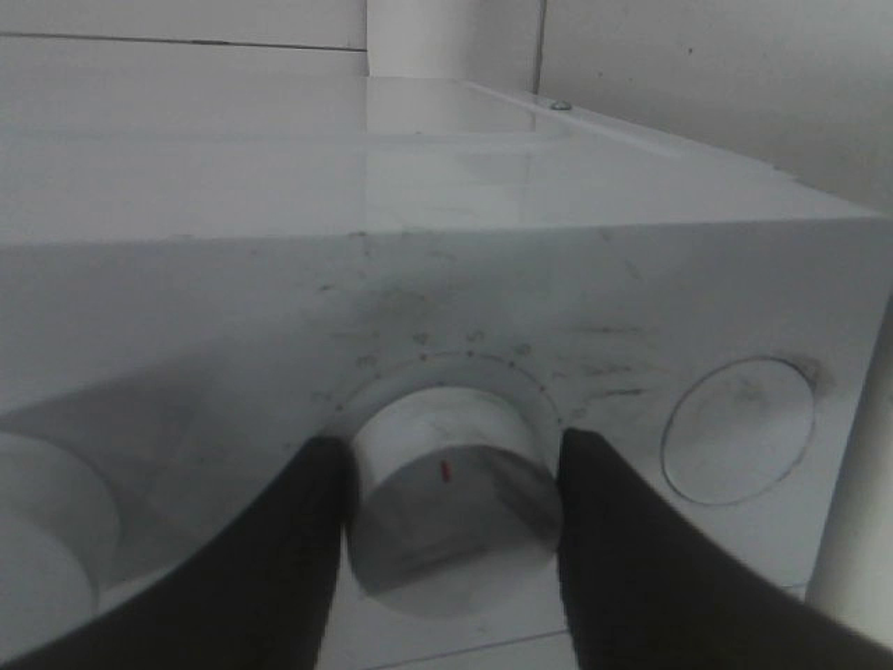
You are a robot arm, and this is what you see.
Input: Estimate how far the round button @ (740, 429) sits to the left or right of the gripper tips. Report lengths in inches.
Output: Right 2.4 inches.
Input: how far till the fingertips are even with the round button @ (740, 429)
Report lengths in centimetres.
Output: 2.2 centimetres.
